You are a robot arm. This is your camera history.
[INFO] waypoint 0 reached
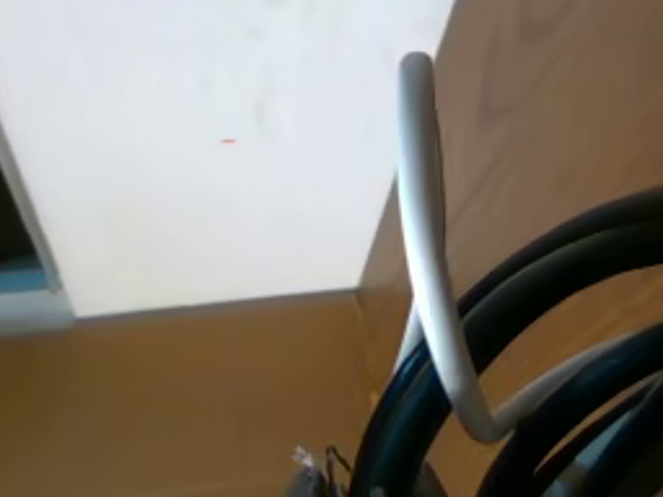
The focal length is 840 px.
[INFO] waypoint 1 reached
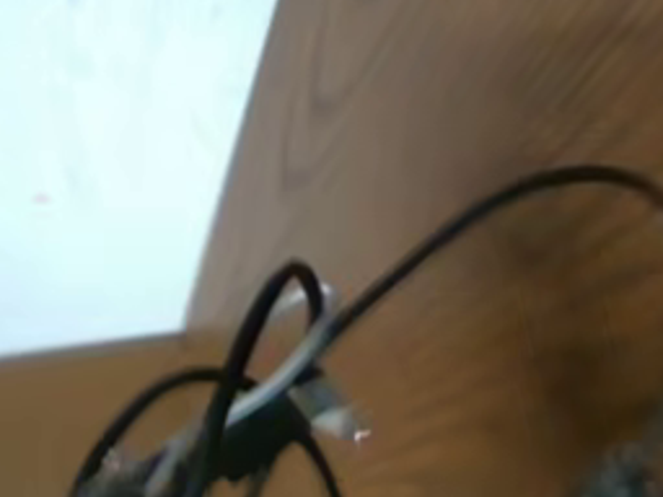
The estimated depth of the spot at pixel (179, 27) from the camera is 23.5 inches.
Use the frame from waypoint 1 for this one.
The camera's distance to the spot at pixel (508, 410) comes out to 14.5 inches.
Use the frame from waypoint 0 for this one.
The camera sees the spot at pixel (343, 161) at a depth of 31.6 inches.
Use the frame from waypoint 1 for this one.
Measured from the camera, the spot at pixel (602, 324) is 11.9 inches away.
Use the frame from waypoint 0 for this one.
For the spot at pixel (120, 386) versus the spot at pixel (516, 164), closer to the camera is the spot at pixel (516, 164).
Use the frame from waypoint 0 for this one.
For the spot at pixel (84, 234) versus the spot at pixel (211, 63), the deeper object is the spot at pixel (84, 234).
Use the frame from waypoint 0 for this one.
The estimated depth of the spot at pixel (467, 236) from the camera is 25.3 inches.
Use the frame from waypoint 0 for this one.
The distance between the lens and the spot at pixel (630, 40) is 15.4 inches.
